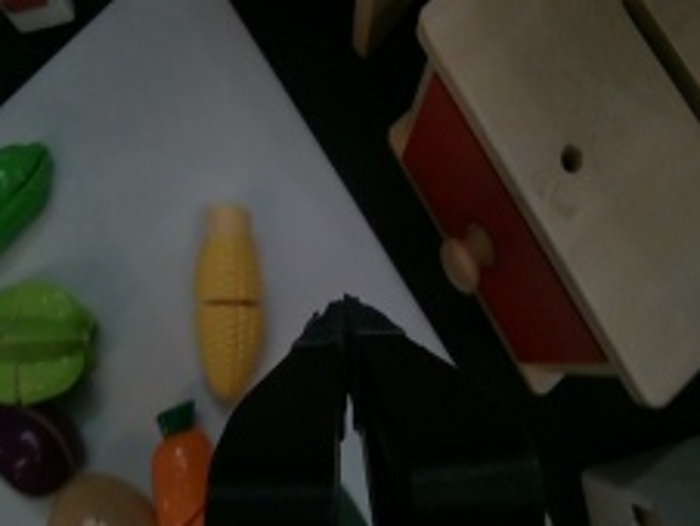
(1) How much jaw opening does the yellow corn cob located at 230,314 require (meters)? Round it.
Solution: Somewhere near 0.03 meters.
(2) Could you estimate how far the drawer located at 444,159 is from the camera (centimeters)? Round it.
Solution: Roughly 25 centimeters from the viewpoint.
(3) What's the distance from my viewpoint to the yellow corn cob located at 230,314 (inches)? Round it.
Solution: I'd estimate 10 inches.
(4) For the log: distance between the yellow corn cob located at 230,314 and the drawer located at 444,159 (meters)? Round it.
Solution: My estimate is 0.13 meters.
